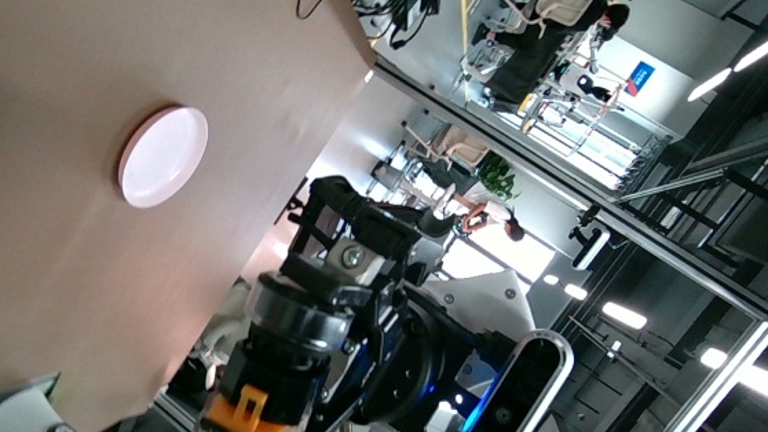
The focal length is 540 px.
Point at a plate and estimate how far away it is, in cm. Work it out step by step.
Location: (164, 153)
Endpoints: (130, 202), (193, 108)
Apparent size = √((193 - 130)² + (202 - 108)²) = 113 px
Actual size ≈ 18.4 cm
Distance from the camera = focal length · actual size / apparent size = 540 · 18.4 / 113 = 87.9 cm
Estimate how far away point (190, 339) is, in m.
1.585
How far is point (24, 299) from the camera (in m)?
0.805
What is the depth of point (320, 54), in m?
1.158
